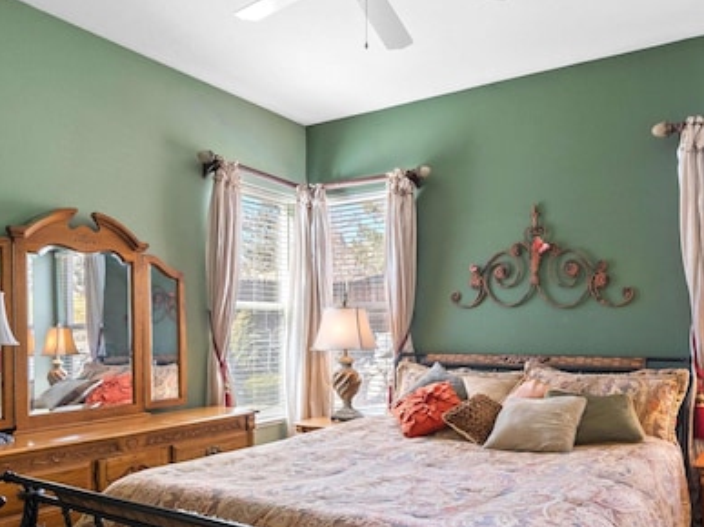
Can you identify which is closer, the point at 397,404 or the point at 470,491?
the point at 470,491

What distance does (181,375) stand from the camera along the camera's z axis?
13.0ft

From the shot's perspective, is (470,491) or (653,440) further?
(653,440)

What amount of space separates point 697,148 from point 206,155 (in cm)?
303

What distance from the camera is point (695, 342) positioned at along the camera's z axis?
328cm

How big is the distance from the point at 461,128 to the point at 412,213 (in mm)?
698

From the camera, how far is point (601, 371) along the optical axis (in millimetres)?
3595

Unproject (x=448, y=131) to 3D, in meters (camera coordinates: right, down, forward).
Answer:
(0.71, -0.94, 4.54)

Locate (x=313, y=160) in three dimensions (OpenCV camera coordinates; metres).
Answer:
(-0.30, -0.83, 5.25)

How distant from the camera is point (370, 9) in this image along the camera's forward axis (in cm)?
270

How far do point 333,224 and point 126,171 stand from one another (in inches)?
67.4

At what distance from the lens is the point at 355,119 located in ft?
16.6

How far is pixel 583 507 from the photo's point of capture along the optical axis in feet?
6.02

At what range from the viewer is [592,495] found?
198 cm

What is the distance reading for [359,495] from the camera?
204 cm

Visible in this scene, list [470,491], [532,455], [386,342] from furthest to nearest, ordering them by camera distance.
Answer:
1. [386,342]
2. [532,455]
3. [470,491]

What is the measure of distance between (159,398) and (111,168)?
1405 millimetres

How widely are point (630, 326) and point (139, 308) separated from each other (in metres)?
2.98

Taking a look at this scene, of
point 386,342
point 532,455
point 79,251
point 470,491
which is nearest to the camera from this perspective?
point 470,491

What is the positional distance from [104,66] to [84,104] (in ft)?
0.93

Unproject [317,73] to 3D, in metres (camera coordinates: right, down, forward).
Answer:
(-0.22, -1.24, 4.28)

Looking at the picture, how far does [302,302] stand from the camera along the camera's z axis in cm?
487

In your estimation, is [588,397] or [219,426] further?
[219,426]
